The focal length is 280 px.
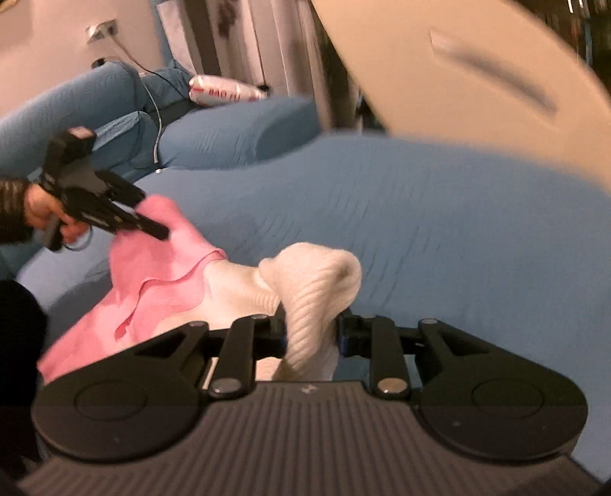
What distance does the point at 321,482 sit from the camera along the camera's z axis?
3.6cm

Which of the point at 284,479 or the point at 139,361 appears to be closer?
the point at 284,479

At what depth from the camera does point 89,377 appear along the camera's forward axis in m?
0.05

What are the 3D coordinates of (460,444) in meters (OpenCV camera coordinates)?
(0.029, 0.037, 0.039)

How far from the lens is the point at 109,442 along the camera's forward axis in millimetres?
35

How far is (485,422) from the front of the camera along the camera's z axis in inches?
1.69

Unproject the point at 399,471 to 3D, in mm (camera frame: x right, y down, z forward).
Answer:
(15, 39, 37)

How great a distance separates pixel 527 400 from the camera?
0.04m

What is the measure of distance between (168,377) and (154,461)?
2.2 cm

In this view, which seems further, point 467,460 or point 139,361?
point 139,361

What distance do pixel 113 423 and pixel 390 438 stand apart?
57 mm

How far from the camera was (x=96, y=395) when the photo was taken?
0.04m

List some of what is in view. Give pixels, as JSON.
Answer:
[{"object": "wall socket", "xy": [101, 31]}]

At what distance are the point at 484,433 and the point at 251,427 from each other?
4.7 centimetres

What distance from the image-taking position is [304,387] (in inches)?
2.30

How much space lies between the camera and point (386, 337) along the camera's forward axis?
8.2cm
